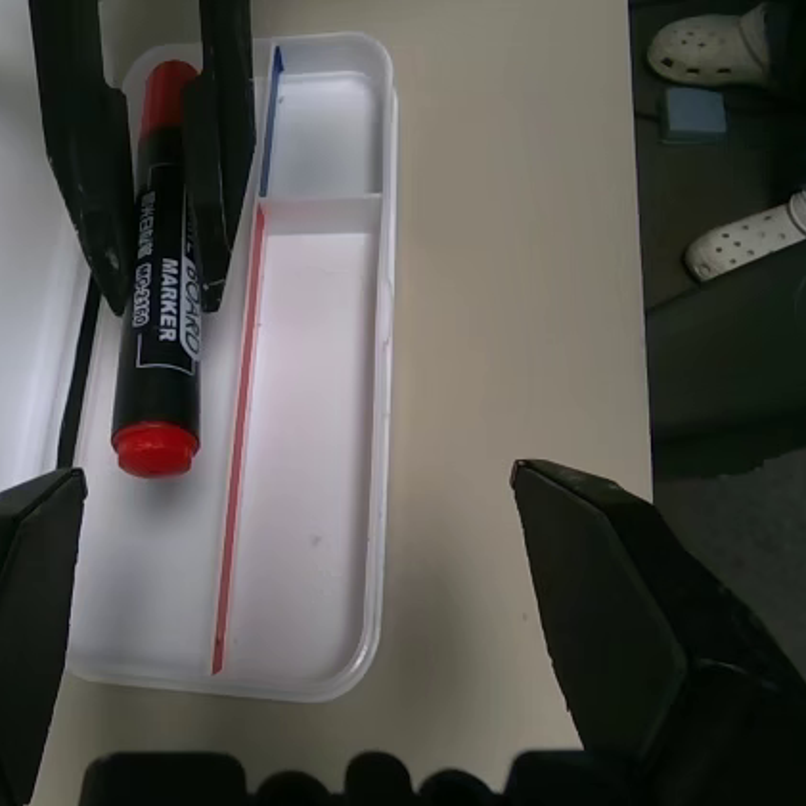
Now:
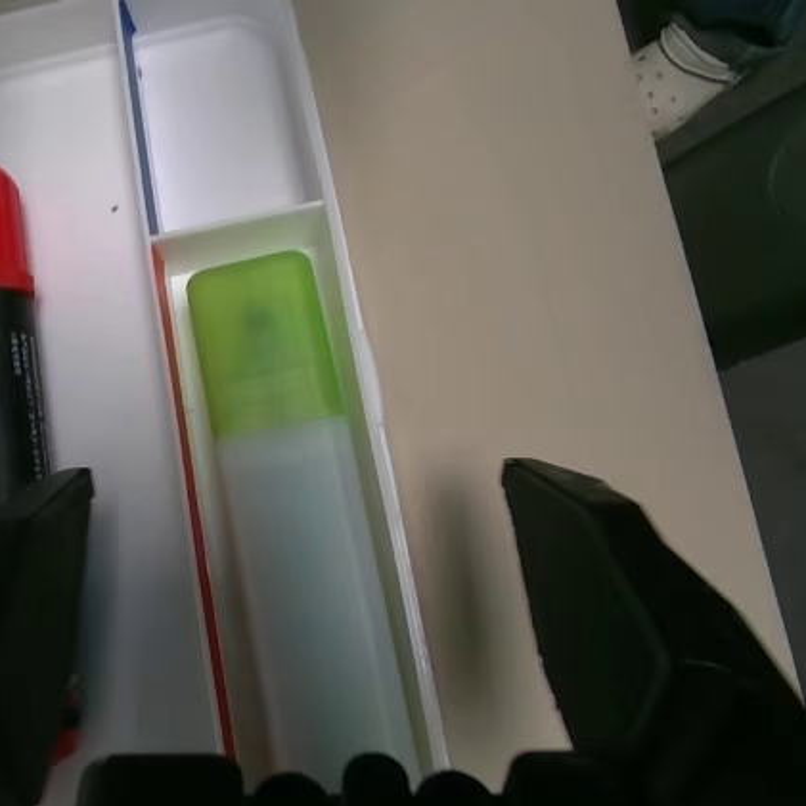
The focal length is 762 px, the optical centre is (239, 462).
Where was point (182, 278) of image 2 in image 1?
[274, 237]
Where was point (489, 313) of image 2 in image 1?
[492, 296]
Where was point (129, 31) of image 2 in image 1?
[278, 70]
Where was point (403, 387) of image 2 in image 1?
[416, 335]
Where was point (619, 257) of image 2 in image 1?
[600, 275]
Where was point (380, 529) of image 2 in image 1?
[374, 419]
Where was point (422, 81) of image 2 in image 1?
[480, 134]
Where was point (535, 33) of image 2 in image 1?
[572, 115]
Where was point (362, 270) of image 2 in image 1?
[405, 253]
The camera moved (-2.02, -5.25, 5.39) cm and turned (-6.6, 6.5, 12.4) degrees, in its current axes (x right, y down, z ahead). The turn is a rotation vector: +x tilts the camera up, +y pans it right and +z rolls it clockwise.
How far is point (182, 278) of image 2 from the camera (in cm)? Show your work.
In image 1: (274, 237)
Lens distortion: small
With the camera's turn undone = (274, 237) rotated by (6.6, -6.5, -12.4) degrees = (126, 144)
Disparity in y = 144 − 278 = -134 px
Pixels from centre = 144 − 462 = -318 px
Depth = (focal length × move down − pixels from centre × move ahead) ÷ disparity = (762 × (-5.25) − (-318) × 5.39) ÷ (-134) = (-4000.5 − (-1714.02)) ÷ (-134) = -2286.48 ÷ (-134) = 17.1 cm
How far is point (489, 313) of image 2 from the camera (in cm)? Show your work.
In image 1: (492, 296)
Lens distortion: small
With the camera's turn undone = (492, 296) rotated by (6.6, -6.5, -12.4) degrees = (356, 166)
Disparity in y = 166 − 313 = -147 px
Pixels from centre = 166 − 462 = -296 px
Depth = (focal length × move down − pixels from centre × move ahead) ÷ disparity = (762 × (-5.25) − (-296) × 5.39) ÷ (-147) = (-4000.5 − (-1595.44)) ÷ (-147) = -2405.06 ÷ (-147) = 16.4 cm
